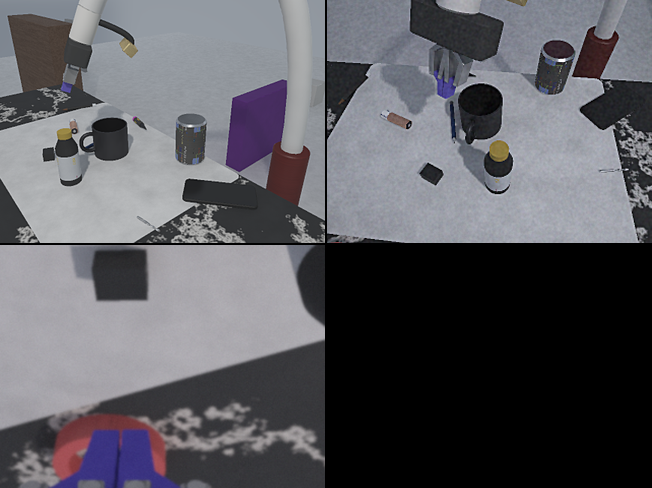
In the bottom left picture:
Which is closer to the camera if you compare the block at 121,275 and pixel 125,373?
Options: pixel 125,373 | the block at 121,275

the block at 121,275

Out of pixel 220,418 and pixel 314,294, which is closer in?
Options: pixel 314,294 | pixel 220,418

pixel 314,294

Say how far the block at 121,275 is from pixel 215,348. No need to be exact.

4 in

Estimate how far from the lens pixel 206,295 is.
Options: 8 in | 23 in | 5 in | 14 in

14 in

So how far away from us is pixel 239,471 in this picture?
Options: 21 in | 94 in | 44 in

21 in

